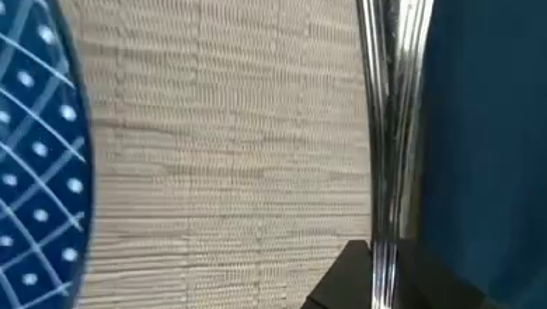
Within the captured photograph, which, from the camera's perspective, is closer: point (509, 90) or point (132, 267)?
point (132, 267)

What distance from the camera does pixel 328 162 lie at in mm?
162

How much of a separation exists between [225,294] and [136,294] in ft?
0.092

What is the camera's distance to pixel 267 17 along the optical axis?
147mm

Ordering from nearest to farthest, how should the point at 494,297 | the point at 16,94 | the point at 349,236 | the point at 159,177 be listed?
the point at 16,94 < the point at 159,177 < the point at 349,236 < the point at 494,297

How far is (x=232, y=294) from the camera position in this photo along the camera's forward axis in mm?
156

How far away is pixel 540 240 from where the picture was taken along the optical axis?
202 millimetres

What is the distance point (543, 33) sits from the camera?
0.188m

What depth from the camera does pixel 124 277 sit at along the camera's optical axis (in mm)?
142

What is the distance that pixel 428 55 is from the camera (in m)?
0.166

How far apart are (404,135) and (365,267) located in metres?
0.028

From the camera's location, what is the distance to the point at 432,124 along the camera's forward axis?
17.0 centimetres

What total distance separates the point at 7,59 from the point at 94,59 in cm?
2.6

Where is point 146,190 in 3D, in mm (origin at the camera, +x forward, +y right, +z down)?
(141, -37, 11)

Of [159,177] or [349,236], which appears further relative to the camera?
[349,236]

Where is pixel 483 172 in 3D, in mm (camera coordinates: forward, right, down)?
(183, 89, 7)

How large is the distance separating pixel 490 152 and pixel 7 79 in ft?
0.552
